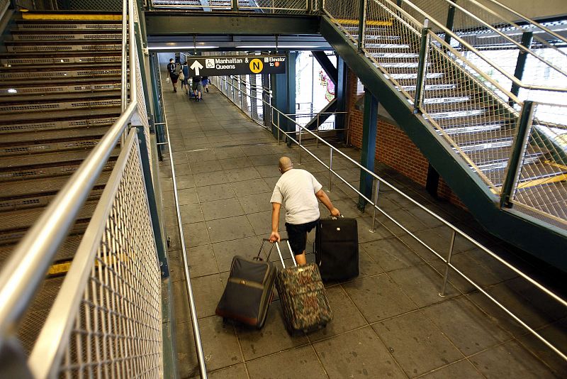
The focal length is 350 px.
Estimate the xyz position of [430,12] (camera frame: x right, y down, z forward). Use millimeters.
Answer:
(2989, -3594, 7207)

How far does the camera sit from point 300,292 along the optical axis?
11.7 ft

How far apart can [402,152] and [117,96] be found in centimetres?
652

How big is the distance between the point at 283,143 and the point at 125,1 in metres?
6.40

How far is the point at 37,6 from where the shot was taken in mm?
7016

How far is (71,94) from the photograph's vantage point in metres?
4.73

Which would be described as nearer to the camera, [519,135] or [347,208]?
[519,135]

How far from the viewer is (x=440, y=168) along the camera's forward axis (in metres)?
4.25

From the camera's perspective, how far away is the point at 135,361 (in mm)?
1244

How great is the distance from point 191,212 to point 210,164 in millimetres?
2702

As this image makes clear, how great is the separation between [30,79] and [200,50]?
13.2 ft

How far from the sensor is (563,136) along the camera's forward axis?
315cm

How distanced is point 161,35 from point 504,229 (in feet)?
22.0

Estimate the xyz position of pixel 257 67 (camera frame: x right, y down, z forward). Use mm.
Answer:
(-547, -2569, 7496)

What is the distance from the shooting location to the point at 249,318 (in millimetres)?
3557

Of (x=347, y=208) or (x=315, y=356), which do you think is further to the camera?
(x=347, y=208)

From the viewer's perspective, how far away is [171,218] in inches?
245

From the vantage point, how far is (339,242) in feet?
13.9

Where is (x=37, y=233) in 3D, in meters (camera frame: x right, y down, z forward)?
(-0.36, 0.07, 0.53)

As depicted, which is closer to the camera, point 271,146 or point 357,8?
point 357,8

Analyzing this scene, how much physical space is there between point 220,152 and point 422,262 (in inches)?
249

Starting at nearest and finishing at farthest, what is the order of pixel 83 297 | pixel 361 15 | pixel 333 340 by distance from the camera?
pixel 83 297, pixel 333 340, pixel 361 15

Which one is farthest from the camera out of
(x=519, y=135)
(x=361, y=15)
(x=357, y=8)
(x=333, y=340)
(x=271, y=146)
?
(x=271, y=146)
